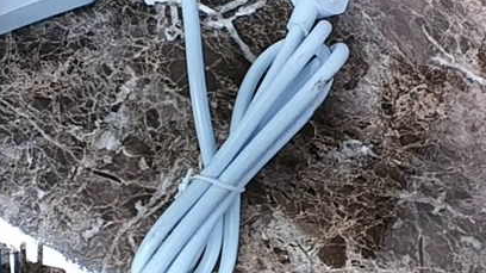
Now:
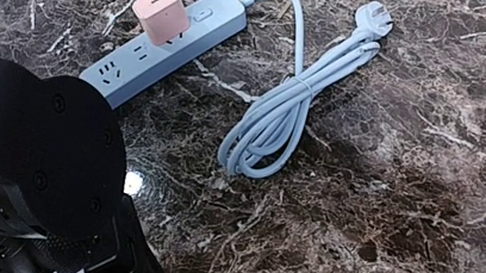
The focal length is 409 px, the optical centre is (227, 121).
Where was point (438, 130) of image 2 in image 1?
[454, 61]
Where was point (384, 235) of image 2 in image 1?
[359, 228]
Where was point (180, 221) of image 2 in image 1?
[56, 198]
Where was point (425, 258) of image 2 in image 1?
[417, 262]
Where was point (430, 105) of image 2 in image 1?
[443, 19]
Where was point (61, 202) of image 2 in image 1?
moved
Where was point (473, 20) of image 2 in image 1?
out of view
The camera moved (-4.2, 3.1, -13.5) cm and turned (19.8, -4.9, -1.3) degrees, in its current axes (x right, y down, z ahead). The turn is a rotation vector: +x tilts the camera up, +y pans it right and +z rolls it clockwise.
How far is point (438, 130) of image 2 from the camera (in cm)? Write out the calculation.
In image 1: (454, 61)
Lens distortion: too large to triangulate
Depth by eye ≈ 32.9 cm
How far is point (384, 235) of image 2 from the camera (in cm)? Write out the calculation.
In image 1: (359, 228)
Lens distortion: too large to triangulate
Depth by eye ≈ 29.9 cm
